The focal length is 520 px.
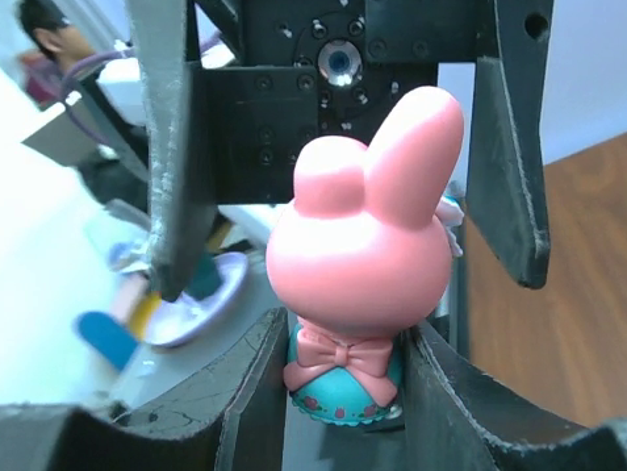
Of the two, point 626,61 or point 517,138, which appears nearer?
point 517,138

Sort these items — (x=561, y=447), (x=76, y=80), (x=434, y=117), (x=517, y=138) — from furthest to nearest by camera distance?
(x=76, y=80), (x=517, y=138), (x=434, y=117), (x=561, y=447)

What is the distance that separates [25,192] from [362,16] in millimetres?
1687

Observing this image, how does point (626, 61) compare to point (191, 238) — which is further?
point (626, 61)

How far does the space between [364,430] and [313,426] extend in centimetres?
6.7

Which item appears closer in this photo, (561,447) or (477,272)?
(561,447)

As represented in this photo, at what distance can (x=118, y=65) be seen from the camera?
454mm

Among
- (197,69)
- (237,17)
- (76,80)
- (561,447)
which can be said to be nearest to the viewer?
(561,447)

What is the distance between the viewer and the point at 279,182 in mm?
191

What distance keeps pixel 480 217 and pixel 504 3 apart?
63mm

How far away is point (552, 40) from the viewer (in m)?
0.594

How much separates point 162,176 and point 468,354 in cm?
41.2

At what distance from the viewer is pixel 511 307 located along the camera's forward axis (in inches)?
19.33

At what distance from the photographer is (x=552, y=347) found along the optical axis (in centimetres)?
42.8

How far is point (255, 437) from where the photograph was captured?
9.0cm

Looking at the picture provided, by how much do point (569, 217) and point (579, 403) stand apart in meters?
0.234

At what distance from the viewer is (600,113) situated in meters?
0.627

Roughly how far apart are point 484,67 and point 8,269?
1651 mm

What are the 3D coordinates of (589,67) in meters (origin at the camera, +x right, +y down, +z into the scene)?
(0.331, -0.201, 0.602)

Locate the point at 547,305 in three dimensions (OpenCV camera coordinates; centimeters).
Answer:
(21.9, 6.6, 46.6)

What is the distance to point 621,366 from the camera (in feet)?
1.236

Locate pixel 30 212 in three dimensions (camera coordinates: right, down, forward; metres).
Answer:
(-0.845, -0.067, 1.608)

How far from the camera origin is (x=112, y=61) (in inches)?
18.29
